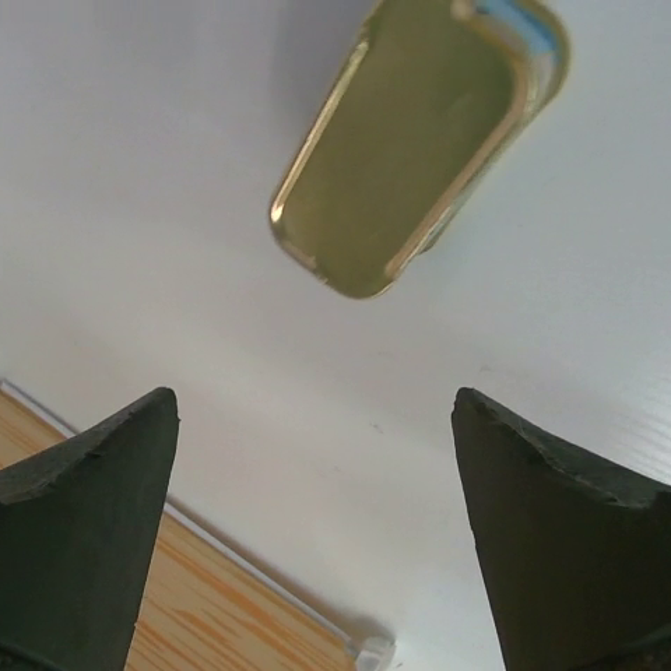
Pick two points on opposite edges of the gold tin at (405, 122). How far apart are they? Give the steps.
Physical size ≈ 4.9 cm
Endpoints: (342, 70), (475, 179)
Apparent size = sqrt((475 - 342)^2 + (179 - 70)^2) = 172 px
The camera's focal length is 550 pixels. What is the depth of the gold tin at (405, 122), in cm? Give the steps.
Depth = focal length * physical size / apparent size = 550 * 4.9 / 172 = 15.7 cm
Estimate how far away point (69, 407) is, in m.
0.44
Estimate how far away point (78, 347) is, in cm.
38.5
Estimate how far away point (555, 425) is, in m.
0.24
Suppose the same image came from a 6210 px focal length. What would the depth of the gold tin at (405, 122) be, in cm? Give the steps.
Depth = focal length * physical size / apparent size = 6210 * 4.9 / 172 = 176.9 cm
